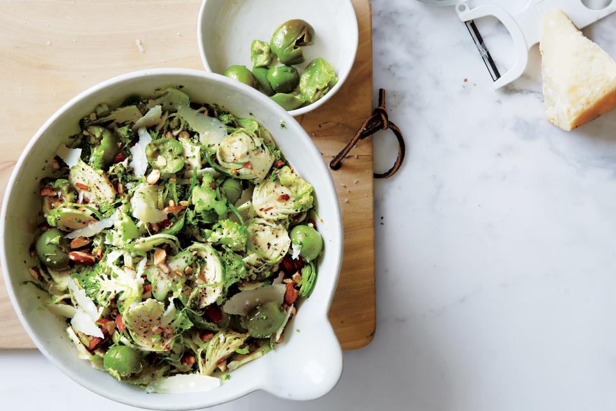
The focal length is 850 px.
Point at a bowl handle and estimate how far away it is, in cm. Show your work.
Pixel: (307, 365)
Edges: (277, 395), (334, 334)
Span in the image = sqrt((334 - 277)^2 + (395 - 334)^2) = 83 px
Real span: about 5.5 cm
Depth = focal length * real span / span in the image = 850 * 5.5 / 83 = 56.3 cm
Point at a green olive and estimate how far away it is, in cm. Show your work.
Pixel: (264, 320)
Edges: (246, 329), (283, 309)
Span in the image = sqrt((283 - 246)^2 + (329 - 309)^2) = 42 px
Real span: about 2.9 cm
Depth = focal length * real span / span in the image = 850 * 2.9 / 42 = 58.7 cm
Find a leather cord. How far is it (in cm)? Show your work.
Pixel: (370, 130)
Edges: (338, 169), (384, 90)
Span in the image = sqrt((384 - 338)^2 + (169 - 90)^2) = 91 px
Real span: about 7.4 cm
Depth = focal length * real span / span in the image = 850 * 7.4 / 91 = 69.1 cm
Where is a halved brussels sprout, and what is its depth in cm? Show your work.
Pixel: (205, 277)
Edges: (202, 307), (208, 244)
Span in the image = sqrt((208 - 202)^2 + (307 - 244)^2) = 63 px
Real span: about 4.4 cm
Depth = focal length * real span / span in the image = 850 * 4.4 / 63 = 59.4 cm
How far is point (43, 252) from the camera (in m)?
0.591
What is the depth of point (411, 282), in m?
0.733
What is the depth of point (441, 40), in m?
0.734
